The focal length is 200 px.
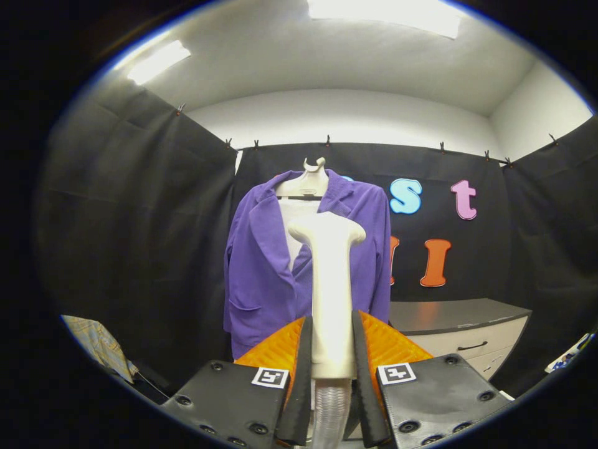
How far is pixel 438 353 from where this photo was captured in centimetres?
35.5

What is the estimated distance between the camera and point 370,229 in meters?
0.470

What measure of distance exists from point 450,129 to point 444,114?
286 mm

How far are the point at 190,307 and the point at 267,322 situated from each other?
2.575 feet

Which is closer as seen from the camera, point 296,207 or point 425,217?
point 296,207

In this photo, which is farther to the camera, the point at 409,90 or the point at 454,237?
the point at 409,90

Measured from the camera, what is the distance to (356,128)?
174.3 cm

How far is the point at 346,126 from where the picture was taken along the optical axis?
69.86 inches

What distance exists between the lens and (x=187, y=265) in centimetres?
99.4

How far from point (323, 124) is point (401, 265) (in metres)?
1.694

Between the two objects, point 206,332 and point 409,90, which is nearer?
point 206,332

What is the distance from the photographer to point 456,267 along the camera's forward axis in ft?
2.893

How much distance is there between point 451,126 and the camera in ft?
4.915

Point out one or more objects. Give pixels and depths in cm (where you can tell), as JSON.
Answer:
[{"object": "garment steamer", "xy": [329, 280], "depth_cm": 14.0}, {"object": "grey-topped cabinet", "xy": [460, 315], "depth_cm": 43.9}, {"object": "white inner garment", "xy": [293, 216]}, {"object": "clear ribbed hose", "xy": [328, 411]}, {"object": "pale hanger", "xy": [306, 181]}, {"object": "plaid cloth", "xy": [98, 343]}]

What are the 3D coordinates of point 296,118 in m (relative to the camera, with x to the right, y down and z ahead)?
(-0.081, -1.316, 1.934)

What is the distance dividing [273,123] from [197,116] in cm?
153.1

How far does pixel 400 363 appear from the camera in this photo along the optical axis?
0.204ft

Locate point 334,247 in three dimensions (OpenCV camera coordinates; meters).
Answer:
(0.028, 0.022, 0.163)
